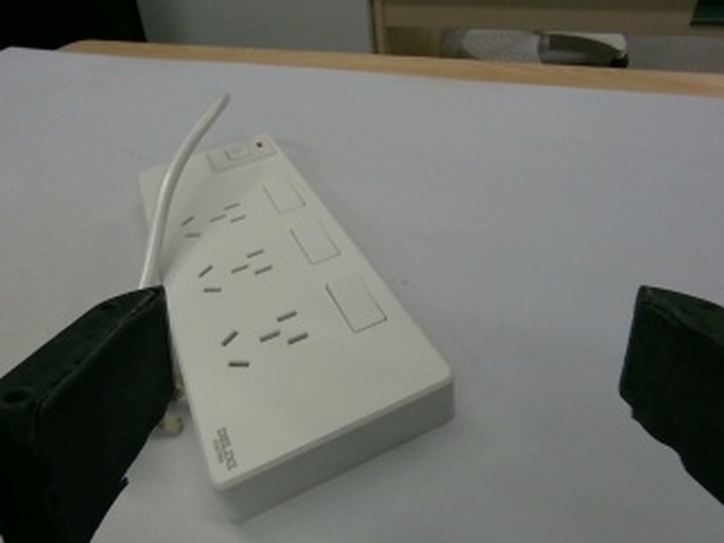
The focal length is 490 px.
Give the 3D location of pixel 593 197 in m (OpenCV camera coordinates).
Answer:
(0.126, -0.040, 0.270)

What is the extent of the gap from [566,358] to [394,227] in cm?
11.2

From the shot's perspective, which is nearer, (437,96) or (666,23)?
(437,96)

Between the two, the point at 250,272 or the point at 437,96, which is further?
the point at 437,96

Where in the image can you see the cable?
(175,179)

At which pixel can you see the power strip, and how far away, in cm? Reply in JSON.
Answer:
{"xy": [297, 315], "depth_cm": 19.3}

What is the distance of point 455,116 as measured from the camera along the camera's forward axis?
354mm

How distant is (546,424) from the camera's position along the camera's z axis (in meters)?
0.177

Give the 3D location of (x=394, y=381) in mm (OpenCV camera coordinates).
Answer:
(11, 37, 166)

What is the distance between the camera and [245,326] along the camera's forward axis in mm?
191

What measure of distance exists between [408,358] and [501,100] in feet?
0.868

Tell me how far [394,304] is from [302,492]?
0.075 metres

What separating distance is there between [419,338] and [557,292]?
0.267ft

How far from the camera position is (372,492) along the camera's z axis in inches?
6.48

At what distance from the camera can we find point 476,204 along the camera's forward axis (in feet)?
0.903

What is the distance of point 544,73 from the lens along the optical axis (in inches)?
17.49

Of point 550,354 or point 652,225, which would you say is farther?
point 652,225

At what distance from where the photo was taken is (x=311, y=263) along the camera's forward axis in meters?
0.214

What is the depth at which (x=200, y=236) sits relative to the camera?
23.7 centimetres
